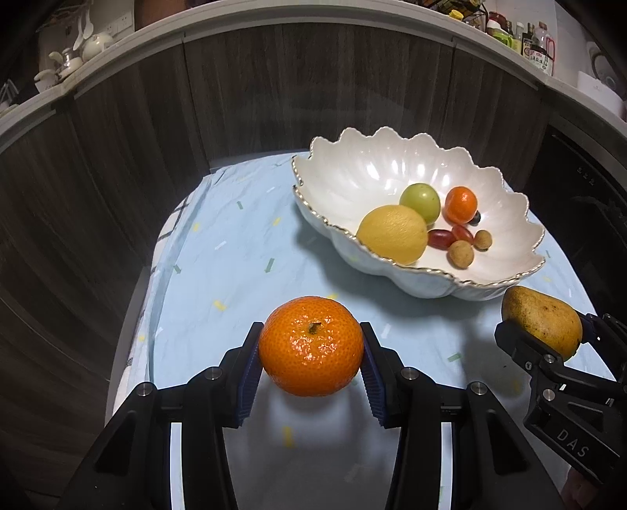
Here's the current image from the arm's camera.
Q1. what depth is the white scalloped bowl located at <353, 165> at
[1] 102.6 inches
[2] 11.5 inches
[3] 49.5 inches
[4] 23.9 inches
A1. 2

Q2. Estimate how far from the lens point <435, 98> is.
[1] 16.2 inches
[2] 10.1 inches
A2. 1

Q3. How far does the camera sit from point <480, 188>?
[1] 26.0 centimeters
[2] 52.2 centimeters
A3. 1

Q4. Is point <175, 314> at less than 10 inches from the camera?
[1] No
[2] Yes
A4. 2

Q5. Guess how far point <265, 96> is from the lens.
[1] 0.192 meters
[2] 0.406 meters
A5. 2

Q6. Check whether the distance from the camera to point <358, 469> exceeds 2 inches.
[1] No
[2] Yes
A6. 2

